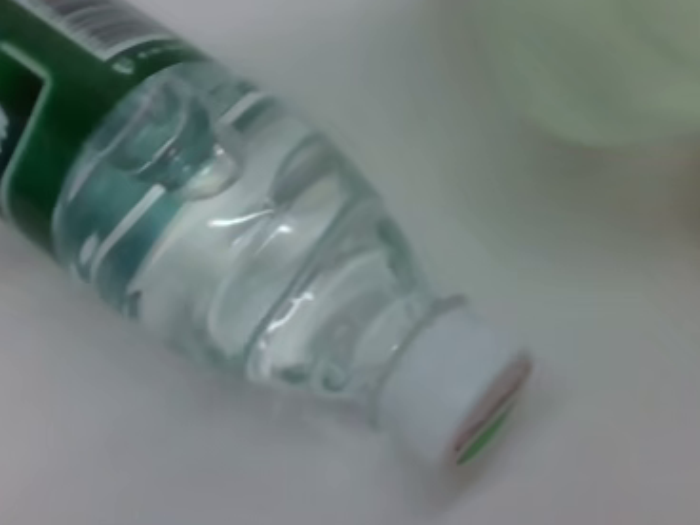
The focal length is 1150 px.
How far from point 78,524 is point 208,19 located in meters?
0.144

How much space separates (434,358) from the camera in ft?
0.734

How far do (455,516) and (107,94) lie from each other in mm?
117

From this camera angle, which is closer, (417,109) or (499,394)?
(499,394)

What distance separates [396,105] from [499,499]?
0.361 ft

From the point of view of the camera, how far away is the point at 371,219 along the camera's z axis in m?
0.242

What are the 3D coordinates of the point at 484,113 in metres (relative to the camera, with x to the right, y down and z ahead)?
(0.035, -0.039, 0.302)

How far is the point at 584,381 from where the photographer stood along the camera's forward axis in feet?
0.861

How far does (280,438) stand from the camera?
26.5cm

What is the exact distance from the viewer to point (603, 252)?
0.911 ft

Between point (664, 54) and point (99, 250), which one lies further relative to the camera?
point (664, 54)

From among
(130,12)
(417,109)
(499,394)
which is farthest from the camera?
(417,109)

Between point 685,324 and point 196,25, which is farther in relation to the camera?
point 196,25

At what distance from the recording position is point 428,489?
255 millimetres

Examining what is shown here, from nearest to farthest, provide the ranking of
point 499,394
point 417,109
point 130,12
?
1. point 499,394
2. point 130,12
3. point 417,109

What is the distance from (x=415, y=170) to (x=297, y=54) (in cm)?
5.1

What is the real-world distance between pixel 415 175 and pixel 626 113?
0.057 m

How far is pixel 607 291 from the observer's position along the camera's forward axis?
10.73 inches

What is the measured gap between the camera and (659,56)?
0.302 meters

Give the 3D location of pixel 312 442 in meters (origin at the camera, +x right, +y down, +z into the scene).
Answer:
(-0.008, 0.041, 0.264)

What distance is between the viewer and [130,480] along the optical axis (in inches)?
10.43

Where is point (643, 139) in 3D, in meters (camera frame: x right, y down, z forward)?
(0.075, -0.031, 0.291)

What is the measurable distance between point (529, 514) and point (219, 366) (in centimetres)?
7.4
